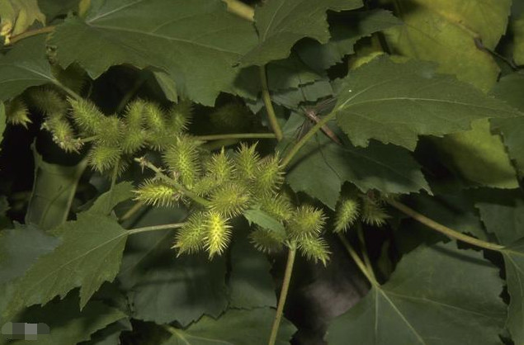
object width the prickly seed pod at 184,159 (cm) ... 1.5
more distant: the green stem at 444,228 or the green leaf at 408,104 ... green stem
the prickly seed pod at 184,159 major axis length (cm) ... 2.3
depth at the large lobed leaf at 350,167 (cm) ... 51.4
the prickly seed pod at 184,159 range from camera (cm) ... 46.7
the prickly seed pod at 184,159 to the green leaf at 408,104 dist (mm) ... 99
